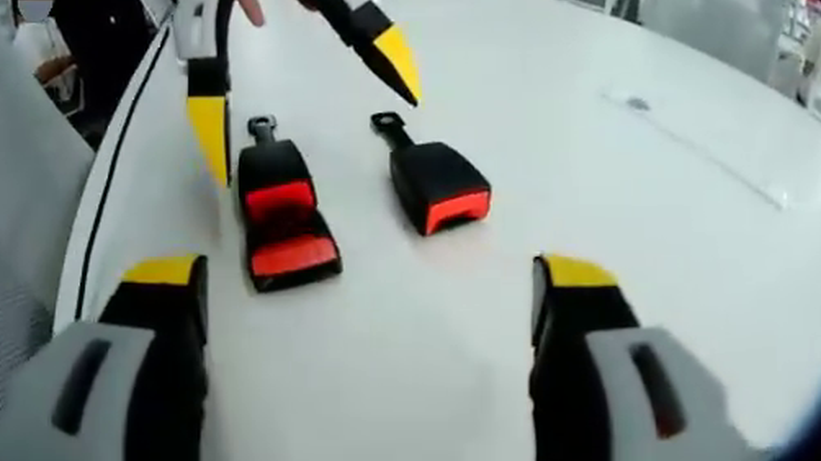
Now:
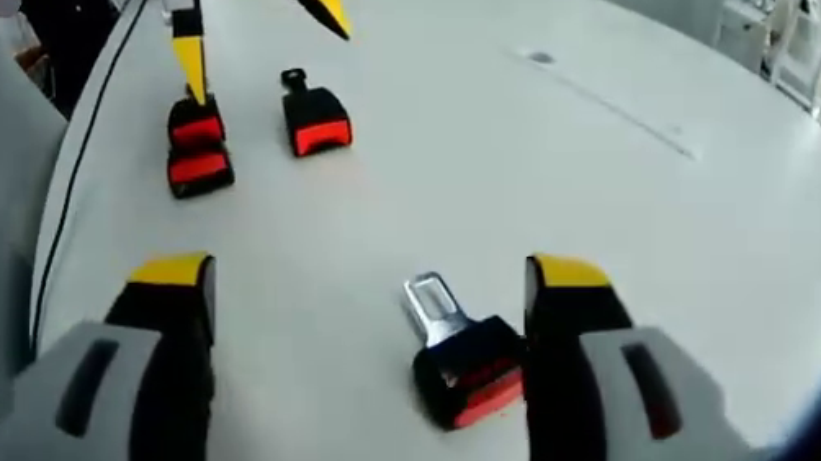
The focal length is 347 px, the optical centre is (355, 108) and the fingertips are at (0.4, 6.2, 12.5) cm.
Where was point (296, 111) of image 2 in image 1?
[422, 178]
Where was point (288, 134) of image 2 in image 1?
[402, 202]
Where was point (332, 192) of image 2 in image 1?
[465, 276]
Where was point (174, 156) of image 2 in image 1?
[256, 235]
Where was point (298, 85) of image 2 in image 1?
[398, 135]
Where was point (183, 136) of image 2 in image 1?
[261, 204]
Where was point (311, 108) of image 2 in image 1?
[440, 174]
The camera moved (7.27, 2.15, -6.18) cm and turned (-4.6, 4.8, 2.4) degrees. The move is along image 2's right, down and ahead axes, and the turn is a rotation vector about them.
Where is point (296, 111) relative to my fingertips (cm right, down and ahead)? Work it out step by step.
In image 1: (422, 178)
Lens distortion: small
With the camera's turn undone = (422, 178) rotated by (4.6, -4.8, -2.4) degrees = (394, 147)
Parallax in x = 394 − 296 = 98 px
Pixels from centre = 394 − 355 = 39 px
Depth = (focal length × move right − pixels from centre × move ahead) / parallax = (347 × 7.27 − 39 × (-6.18)) / 98 = (2522.69 − (-241.02)) / 98 = 2763.71 / 98 = 28.2 cm
Right of the camera = (x − centre x) × depth / focal length = (296 − 355) × 28.2 / 347 = -4.8 cm
Down from the camera = (y − centre y) × depth / focal length = (111 − 108) × 28.2 / 347 = 0.2 cm
Offset = (right, down, depth) − fingertips = (-4.8, 0.2, 28.2) − (0.4, 6.2, 12.5) = (-5.2, -6.0, 15.7) cm
If I closed now, would that point be between the fingertips? no
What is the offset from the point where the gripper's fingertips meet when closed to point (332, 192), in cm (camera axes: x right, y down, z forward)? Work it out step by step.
In image 1: (465, 276)
Lens distortion: too large to triangulate
Depth by eye ≈ 24.4 cm
Right of the camera = (x − centre x) × depth / focal length = (332 − 355) × 24.4 / 347 = -1.6 cm
Down from the camera = (y − centre y) × depth / focal length = (192 − 108) × 24.4 / 347 = 5.9 cm
Offset = (right, down, depth) − fingertips = (-1.6, 5.9, 24.4) − (0.4, 6.2, 12.5) = (-2.0, -0.3, 11.9) cm
If I closed now, would that point be between the fingertips? no
